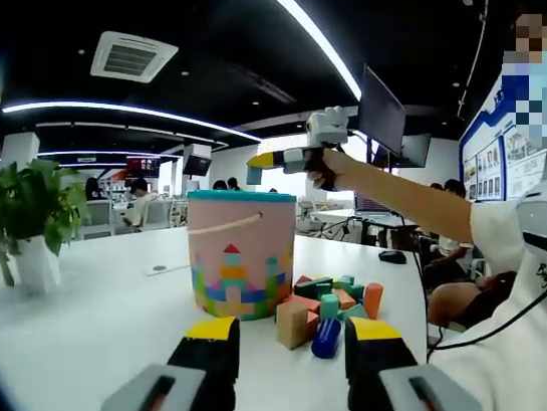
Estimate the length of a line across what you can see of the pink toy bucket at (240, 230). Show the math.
Actual size: about 16.8 cm
Edges: (190, 253), (292, 256)
Size in the image = sqrt((292 - 190)^2 + (256 - 253)^2) = 102 px
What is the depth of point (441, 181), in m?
3.55
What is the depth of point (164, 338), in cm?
23.6
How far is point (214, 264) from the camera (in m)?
0.30
